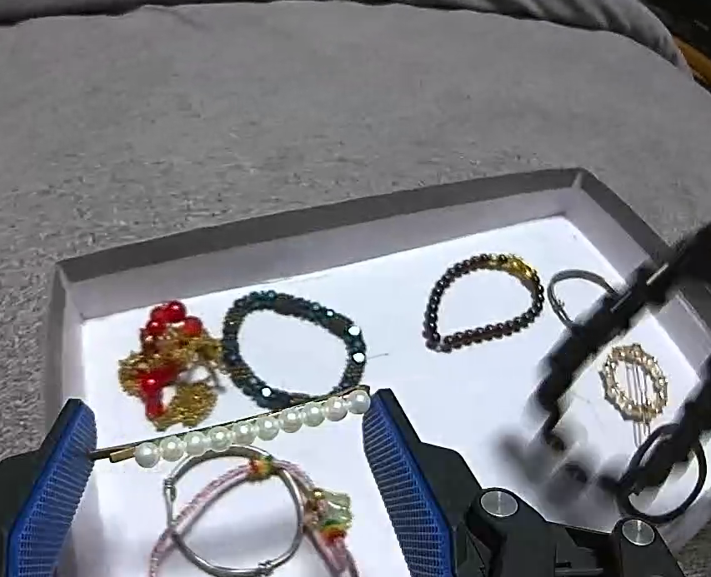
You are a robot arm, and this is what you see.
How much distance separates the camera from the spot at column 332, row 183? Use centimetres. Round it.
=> Somewhere near 30 centimetres.
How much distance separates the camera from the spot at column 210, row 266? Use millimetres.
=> Close to 217 millimetres.
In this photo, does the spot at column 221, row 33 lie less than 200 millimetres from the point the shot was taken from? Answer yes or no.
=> No.
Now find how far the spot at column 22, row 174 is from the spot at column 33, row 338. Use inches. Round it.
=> Estimated: 5 inches.
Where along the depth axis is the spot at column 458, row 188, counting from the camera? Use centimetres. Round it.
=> I'd estimate 25 centimetres.
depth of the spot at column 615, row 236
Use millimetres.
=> I'd estimate 277 millimetres.
